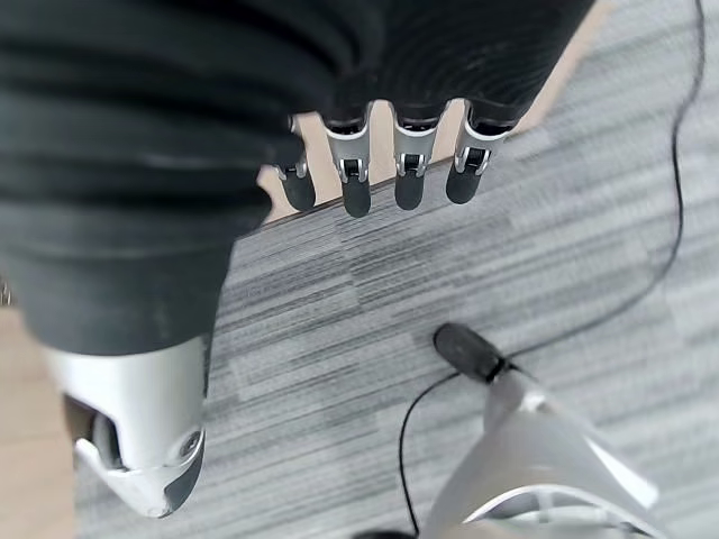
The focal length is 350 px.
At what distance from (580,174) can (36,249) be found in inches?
27.44

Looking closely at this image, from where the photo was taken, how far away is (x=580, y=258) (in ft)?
1.847

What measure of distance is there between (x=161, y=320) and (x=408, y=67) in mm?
67

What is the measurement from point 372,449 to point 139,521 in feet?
1.418

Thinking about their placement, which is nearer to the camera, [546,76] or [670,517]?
[546,76]

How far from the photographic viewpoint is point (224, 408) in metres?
0.621

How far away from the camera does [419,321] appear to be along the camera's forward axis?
0.588 meters

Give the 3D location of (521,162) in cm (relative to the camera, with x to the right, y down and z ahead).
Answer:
(29.7, -20.2, 58.4)

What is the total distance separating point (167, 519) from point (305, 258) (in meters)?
0.513

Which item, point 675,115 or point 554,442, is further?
point 675,115

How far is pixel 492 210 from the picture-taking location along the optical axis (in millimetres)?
585

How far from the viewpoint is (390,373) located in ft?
1.931

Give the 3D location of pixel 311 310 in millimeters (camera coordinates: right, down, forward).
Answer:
(-50, 43, 612)

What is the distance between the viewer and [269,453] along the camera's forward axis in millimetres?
607

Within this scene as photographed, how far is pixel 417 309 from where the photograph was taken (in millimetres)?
589

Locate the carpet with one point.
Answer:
(504, 257)

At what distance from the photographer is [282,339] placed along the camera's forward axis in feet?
2.018

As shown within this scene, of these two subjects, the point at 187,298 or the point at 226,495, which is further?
the point at 226,495
